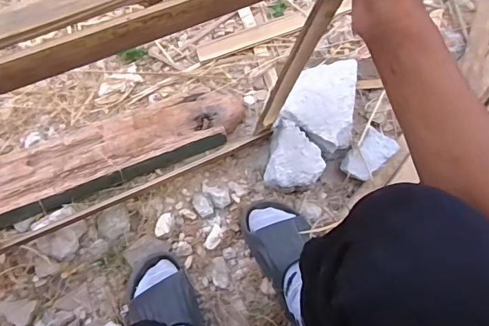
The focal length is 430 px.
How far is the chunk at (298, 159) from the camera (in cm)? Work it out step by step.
Edges: (288, 119), (288, 192)
Real span: about 13.1 cm
Apparent span = 192 - 119 = 73 px
Distance = focal length * real span / apparent span = 430 * 13.1 / 73 = 77.2 cm
